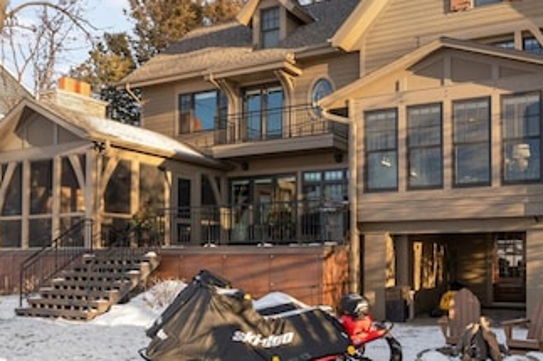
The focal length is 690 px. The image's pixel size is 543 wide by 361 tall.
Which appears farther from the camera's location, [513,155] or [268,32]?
[268,32]

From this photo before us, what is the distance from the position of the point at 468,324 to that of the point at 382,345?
2.12 metres

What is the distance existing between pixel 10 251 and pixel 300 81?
877cm

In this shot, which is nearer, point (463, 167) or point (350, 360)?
point (350, 360)

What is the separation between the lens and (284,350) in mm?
7578

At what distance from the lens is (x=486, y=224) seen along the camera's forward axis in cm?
1271

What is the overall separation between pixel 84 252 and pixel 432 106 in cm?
871

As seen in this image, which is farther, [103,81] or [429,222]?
[103,81]

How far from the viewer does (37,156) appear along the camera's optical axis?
1820 centimetres

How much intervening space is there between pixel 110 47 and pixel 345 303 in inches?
1104

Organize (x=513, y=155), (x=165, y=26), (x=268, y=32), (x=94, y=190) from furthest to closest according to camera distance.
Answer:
1. (x=165, y=26)
2. (x=268, y=32)
3. (x=94, y=190)
4. (x=513, y=155)

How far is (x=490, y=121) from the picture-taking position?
12.6 meters

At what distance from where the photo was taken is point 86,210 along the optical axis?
16.9 m

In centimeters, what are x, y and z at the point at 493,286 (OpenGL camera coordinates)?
(549, -263, -1651)

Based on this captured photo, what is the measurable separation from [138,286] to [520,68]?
8997 millimetres

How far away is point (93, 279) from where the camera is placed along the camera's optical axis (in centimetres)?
1519

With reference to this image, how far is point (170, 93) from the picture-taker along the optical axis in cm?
2209

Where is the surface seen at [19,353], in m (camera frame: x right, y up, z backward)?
(-3.74, -2.59, -10.87)

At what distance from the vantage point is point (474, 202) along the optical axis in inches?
498

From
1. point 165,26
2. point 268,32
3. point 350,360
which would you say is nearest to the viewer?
point 350,360

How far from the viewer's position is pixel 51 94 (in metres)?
20.1

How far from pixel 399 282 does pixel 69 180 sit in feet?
28.4

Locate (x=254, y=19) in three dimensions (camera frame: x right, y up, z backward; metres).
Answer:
(-0.48, 4.93, -21.03)
